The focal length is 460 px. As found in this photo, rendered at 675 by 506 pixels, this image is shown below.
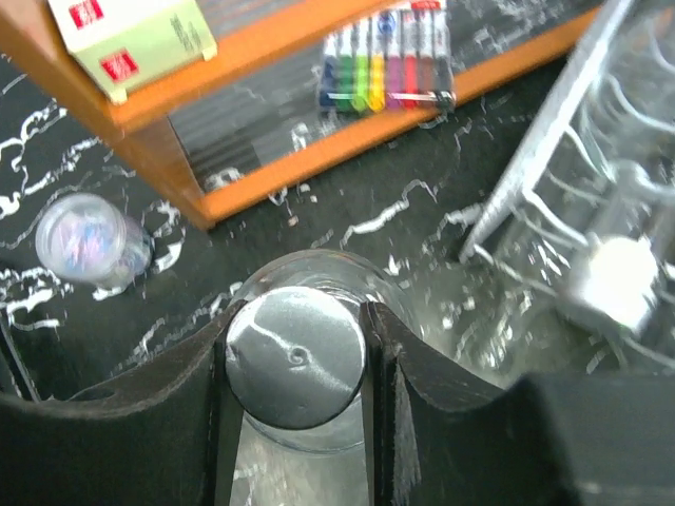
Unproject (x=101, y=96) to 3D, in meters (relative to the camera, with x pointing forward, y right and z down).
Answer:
(0.203, -0.106, -0.070)

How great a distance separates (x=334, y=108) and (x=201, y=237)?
145 mm

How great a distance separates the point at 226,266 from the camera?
353 mm

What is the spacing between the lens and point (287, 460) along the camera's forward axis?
317mm

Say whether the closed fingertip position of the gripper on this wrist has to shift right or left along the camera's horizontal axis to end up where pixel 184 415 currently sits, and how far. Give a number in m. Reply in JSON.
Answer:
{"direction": "left", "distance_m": 0.019}

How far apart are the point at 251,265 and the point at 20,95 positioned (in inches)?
10.50

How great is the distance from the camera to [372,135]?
0.35 meters

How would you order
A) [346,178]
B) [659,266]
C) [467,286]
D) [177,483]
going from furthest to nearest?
1. [346,178]
2. [467,286]
3. [659,266]
4. [177,483]

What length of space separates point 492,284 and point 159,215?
0.868 feet

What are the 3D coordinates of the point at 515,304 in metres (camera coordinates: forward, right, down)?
(0.299, 0.116, 0.033)

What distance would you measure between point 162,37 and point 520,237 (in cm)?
24.6

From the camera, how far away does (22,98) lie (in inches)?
15.72

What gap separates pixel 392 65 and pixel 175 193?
0.19m

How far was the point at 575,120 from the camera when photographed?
0.706 feet

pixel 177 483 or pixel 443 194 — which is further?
pixel 443 194

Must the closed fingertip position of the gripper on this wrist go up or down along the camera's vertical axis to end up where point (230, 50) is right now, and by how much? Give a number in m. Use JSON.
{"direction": "up", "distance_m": 0.114}

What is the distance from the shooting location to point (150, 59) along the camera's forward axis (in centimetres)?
19.9

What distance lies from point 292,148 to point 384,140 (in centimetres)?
7.5

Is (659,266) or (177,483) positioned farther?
(659,266)

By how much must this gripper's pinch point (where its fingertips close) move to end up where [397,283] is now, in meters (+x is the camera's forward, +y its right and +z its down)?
(0.195, 0.054, 0.003)

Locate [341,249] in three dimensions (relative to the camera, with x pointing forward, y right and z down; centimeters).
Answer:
(35.3, 0.3, -0.3)

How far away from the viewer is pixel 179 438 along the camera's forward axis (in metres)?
0.08

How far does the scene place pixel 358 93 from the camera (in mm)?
345

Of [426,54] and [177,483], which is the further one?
[426,54]

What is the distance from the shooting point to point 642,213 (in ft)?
0.62

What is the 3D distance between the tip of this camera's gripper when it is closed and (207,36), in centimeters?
13.7

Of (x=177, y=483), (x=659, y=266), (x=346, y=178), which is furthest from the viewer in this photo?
(x=346, y=178)
